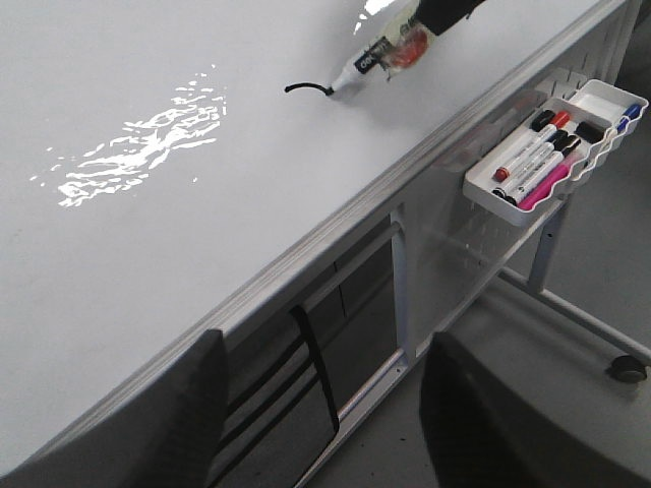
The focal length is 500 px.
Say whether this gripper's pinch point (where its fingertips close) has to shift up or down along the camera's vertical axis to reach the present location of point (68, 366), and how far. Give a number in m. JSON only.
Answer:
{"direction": "down", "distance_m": 0.045}

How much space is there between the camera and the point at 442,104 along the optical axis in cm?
41.1

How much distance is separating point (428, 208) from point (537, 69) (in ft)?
0.546

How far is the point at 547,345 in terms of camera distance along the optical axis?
116.1 cm

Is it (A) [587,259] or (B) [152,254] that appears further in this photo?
(A) [587,259]

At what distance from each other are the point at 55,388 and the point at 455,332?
1.053m

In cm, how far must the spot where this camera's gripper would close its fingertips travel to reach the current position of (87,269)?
21.1

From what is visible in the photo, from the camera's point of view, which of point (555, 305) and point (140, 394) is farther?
point (555, 305)

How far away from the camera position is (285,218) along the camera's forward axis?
34.1cm

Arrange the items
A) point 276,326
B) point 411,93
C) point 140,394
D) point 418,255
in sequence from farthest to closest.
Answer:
point 418,255 > point 276,326 > point 411,93 > point 140,394

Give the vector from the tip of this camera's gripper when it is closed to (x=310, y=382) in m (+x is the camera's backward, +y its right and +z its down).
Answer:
(-0.387, -0.015, 0.126)

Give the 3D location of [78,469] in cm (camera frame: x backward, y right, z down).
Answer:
(-6.3, -3.1, 3.0)

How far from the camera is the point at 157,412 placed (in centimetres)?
7.7

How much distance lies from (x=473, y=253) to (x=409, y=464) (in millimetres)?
528

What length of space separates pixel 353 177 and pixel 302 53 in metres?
0.093

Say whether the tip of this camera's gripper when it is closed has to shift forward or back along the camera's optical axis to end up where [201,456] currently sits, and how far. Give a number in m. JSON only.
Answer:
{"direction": "back", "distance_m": 0.024}

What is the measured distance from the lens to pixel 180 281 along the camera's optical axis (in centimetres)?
30.6

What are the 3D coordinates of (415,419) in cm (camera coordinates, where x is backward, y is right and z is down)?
(-106.9, 18.9, 41.4)

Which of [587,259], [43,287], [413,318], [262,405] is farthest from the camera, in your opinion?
[587,259]

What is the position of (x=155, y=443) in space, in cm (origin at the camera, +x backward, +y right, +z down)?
(-6.9, -2.3, 3.0)

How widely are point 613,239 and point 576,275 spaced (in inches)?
6.46

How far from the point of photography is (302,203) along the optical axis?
1.140 feet

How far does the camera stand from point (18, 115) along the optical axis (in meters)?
0.264

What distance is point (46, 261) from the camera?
0.271 meters

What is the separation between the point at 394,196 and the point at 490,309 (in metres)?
0.943

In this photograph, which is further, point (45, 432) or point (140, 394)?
point (45, 432)

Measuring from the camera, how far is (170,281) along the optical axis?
0.996ft
